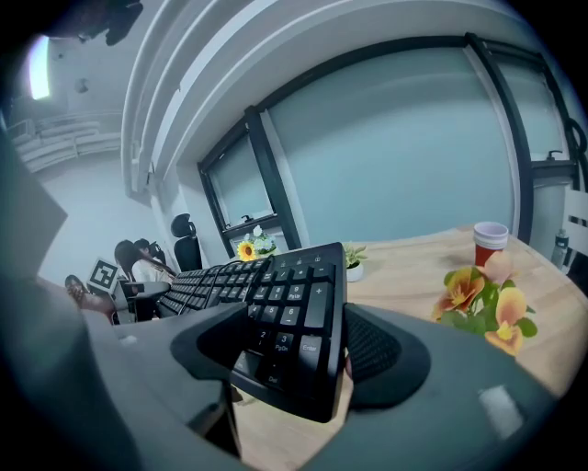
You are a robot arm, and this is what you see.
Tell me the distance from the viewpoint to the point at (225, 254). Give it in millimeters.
1450 millimetres
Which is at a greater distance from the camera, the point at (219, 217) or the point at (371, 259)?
the point at (219, 217)
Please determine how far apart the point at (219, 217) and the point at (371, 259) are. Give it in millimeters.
1463 millimetres
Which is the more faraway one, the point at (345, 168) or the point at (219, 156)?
the point at (219, 156)
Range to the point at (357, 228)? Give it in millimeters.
844 millimetres
